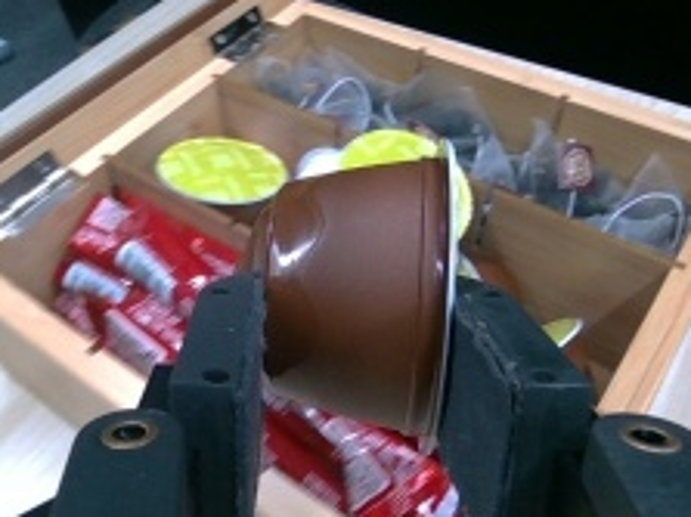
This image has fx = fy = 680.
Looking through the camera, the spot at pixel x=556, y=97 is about 0.30 metres away.
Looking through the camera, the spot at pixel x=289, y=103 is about 0.30 metres away.
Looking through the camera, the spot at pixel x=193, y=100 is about 0.31 metres away.
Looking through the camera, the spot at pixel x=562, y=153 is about 0.30 metres away.
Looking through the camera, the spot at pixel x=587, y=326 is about 0.27 metres away.
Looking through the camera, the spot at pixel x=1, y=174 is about 0.26 metres away.
